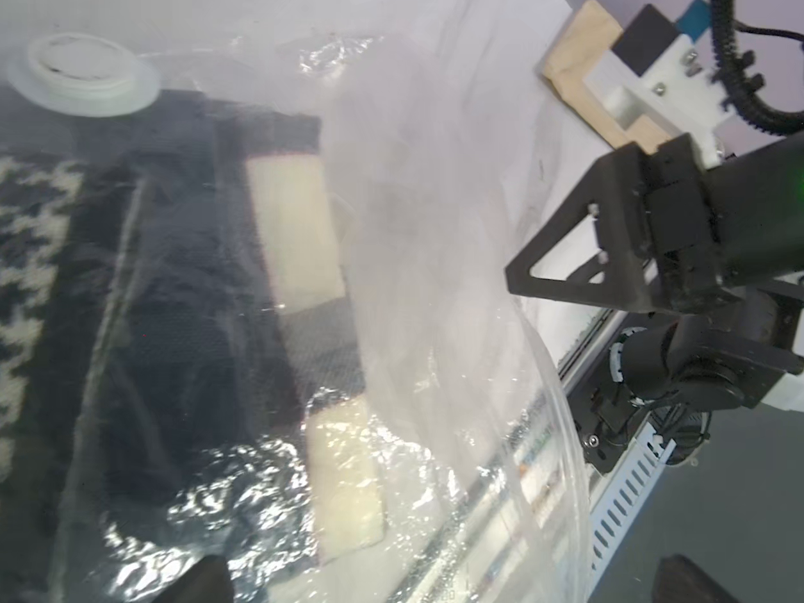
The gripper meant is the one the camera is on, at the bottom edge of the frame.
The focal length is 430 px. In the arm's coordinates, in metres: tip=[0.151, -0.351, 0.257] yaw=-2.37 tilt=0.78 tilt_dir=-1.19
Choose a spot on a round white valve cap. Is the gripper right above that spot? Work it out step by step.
Round white valve cap: pixel (76, 73)
Going straight down, the gripper lands at: (336, 487)
Error right in the image ≈ -0.135 m
Error up in the image ≈ 0.175 m
Image right, in the arm's axes = (cos(yaw), sin(yaw)) = (cos(-2.37), sin(-2.37)) = (-0.717, -0.697)
Image up, in the arm's axes = (-sin(yaw), cos(yaw)) = (0.697, -0.717)
Move = error right * image right + error up * image up = -0.135 * (-0.717, -0.697) + 0.175 * (0.697, -0.717) = (0.219, -0.031) m
Target = tip + move = (0.151, -0.351) + (0.219, -0.031) = (0.370, -0.382) m
Length of the move = sqrt(0.219^2 + (-0.031)^2) = 0.221 m
Lined up (within 0.02 m)? 0.221 >= 0.02, so no
